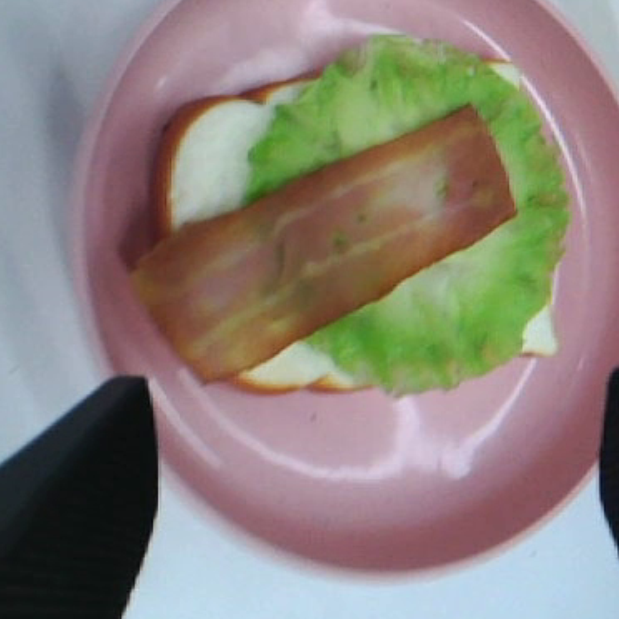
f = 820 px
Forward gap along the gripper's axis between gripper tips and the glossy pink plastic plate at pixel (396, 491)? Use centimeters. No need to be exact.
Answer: 13 centimeters
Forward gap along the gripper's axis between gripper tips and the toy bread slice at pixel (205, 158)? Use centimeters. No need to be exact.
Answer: 13 centimeters
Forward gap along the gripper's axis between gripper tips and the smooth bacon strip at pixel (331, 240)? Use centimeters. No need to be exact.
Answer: 12 centimeters
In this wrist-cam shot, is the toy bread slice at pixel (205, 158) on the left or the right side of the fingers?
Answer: left
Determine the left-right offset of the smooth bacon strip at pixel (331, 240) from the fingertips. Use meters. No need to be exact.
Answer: left: 0.01 meters
